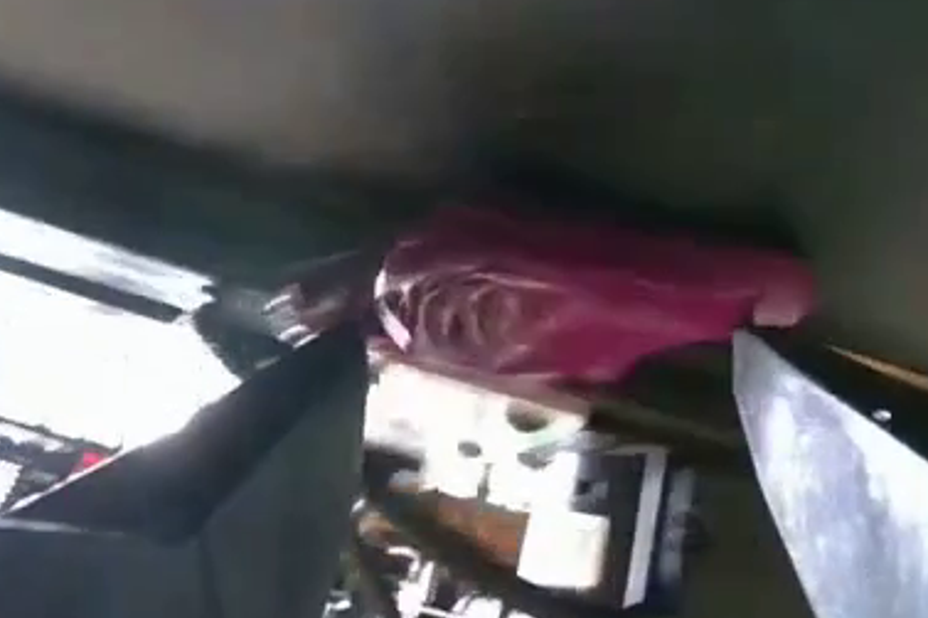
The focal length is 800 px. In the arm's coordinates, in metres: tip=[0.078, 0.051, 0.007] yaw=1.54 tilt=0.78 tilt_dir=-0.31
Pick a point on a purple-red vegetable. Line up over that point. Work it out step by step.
Purple-red vegetable: pixel (577, 306)
Going straight down, the gripper lands at: (558, 354)
Offset right in the picture ≈ 0.001 m
Offset up in the picture ≈ 0.010 m
Picture right, in the arm's axes = (cos(yaw), sin(yaw)) = (cos(1.54), sin(1.54)) = (0.031, 1.000)
Picture up, in the arm's axes = (-sin(yaw), cos(yaw)) = (-1.000, 0.031)
Move = offset right × picture right + offset up × picture up = 0.001 × (0.031, 1.000) + 0.010 × (-1.000, 0.031) = (-0.010, 0.001) m
Goal = tip + move = (0.078, 0.051) + (-0.010, 0.001) = (0.068, 0.052) m
Distance to move = √((-0.010)² + 0.001²) = 0.010 m
Lined up before moving (within 0.02 m)? 0.010 < 0.02, so yes
